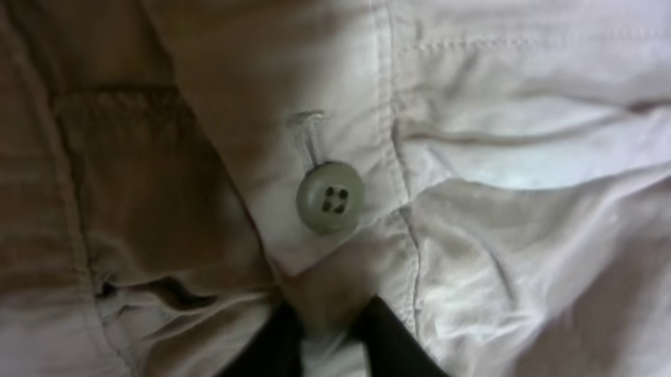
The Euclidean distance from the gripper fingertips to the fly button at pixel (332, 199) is 0.035 m.
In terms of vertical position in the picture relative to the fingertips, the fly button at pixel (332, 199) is further up.
